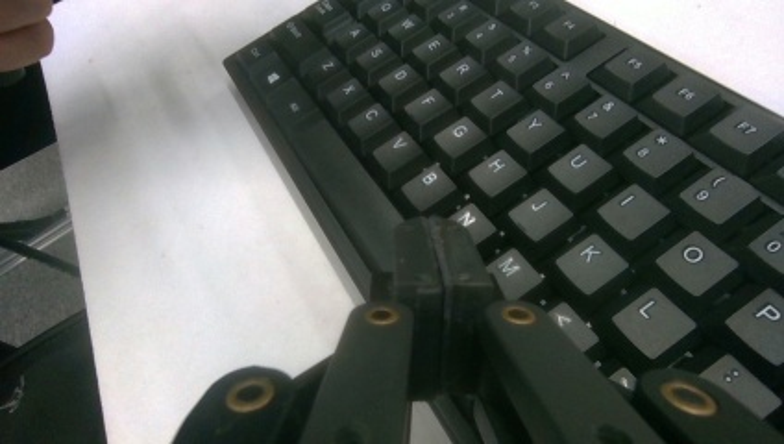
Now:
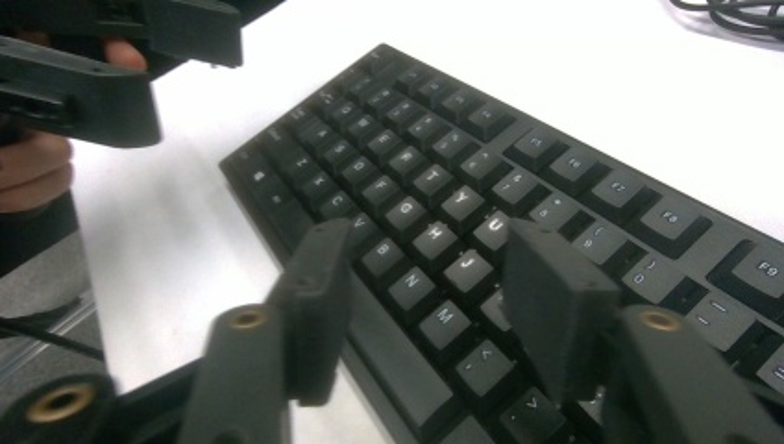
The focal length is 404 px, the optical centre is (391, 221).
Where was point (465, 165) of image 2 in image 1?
[538, 85]
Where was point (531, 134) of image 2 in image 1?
[627, 54]
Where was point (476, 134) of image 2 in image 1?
[553, 49]
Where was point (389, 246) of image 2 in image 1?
[437, 176]
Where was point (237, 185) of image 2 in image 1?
[245, 88]
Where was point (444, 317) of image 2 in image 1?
[508, 268]
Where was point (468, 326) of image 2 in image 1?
[538, 283]
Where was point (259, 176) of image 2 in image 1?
[274, 79]
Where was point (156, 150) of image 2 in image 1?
[147, 42]
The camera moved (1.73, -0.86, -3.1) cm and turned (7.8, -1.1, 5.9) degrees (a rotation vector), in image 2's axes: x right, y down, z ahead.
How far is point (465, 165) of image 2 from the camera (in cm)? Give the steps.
Match in image 1: (538, 85)
Lens distortion: small
With the camera's turn undone = (538, 85) rotated by (-7.8, 1.1, -5.9) degrees = (530, 129)
Parallax in x = 530 - 465 = 65 px
Pixels from centre = 530 - 391 = 139 px
Depth = (focal length * move right - pixels from centre * move ahead) / parallax = (404 * 1.73 - 139 * (-3.1)) / 65 = (698.92 - (-430.9)) / 65 = 1129.82 / 65 = 17.4 cm
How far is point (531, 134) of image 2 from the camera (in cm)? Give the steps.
Match in image 1: (627, 54)
Lens distortion: small
With the camera's turn undone = (627, 54) rotated by (-7.8, 1.1, -5.9) degrees = (611, 91)
Parallax in x = 611 - 531 = 80 px
Pixels from centre = 611 - 391 = 220 px
Depth = (focal length * move right - pixels from centre * move ahead) / parallax = (404 * 1.73 - 220 * (-3.1)) / 80 = (698.92 - (-682)) / 80 = 1380.92 / 80 = 17.3 cm
